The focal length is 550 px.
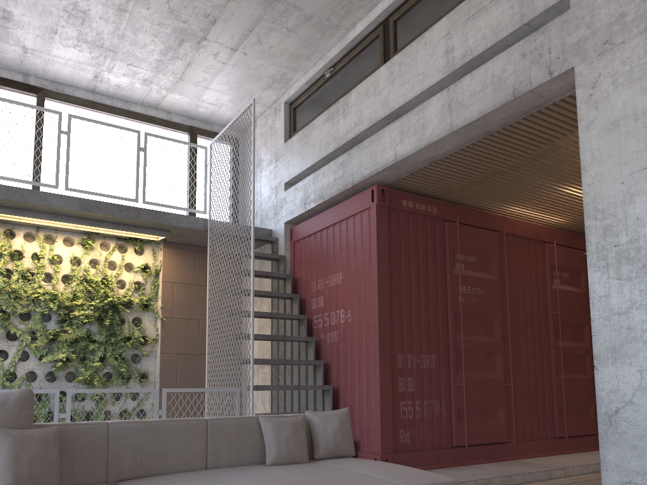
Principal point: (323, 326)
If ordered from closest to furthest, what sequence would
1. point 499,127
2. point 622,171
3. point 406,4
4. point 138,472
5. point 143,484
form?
point 143,484
point 138,472
point 622,171
point 499,127
point 406,4

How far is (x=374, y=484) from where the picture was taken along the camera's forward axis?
10.2 ft

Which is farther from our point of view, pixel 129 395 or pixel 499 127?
pixel 129 395

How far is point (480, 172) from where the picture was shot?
19.4 ft

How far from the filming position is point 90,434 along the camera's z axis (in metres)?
3.25

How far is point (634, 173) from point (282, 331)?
4760 millimetres

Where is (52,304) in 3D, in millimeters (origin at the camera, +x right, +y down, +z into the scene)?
(-3383, -266, 6924)

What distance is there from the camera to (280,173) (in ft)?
25.4

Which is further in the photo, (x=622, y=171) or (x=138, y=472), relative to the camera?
(x=622, y=171)

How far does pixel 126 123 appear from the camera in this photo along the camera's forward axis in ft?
26.0

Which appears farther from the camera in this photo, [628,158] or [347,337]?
[347,337]

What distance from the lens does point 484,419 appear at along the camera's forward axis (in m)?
6.59

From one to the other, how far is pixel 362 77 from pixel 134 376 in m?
4.84

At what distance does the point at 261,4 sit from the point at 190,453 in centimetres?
494

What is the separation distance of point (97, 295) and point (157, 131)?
8.62 ft

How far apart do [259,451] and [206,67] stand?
215 inches

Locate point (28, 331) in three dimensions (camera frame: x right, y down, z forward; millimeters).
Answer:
(-3703, 66, 6945)

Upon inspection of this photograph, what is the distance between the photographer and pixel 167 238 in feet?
25.2

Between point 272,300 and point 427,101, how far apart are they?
3493mm

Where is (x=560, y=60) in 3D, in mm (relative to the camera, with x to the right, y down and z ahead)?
(1730, -1938, 4050)

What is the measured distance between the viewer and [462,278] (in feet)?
21.6

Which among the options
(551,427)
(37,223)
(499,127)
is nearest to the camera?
(499,127)

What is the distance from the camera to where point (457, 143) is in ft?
17.0
